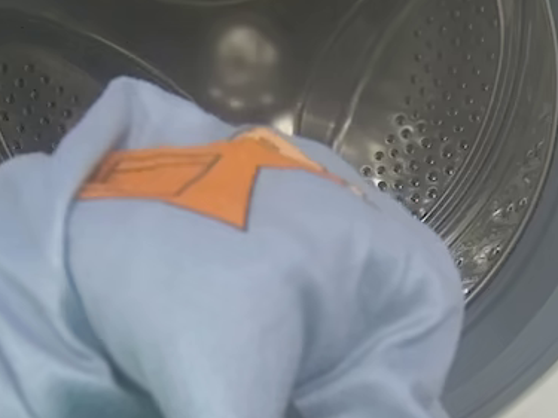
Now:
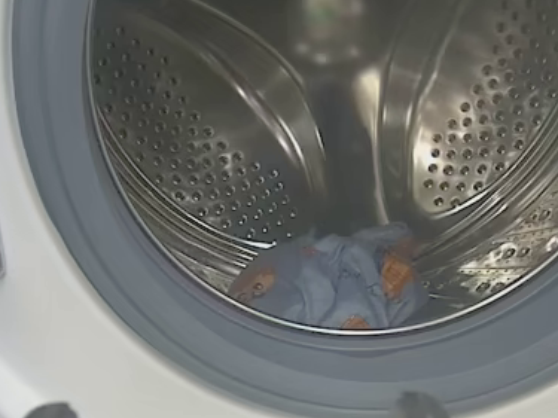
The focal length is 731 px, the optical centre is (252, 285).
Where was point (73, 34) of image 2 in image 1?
out of view
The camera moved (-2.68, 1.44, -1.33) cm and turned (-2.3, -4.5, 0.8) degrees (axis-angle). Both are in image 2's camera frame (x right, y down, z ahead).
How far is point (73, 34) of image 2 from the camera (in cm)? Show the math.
In image 1: out of view, so can't triangulate
Depth by eye: about 28.9 cm
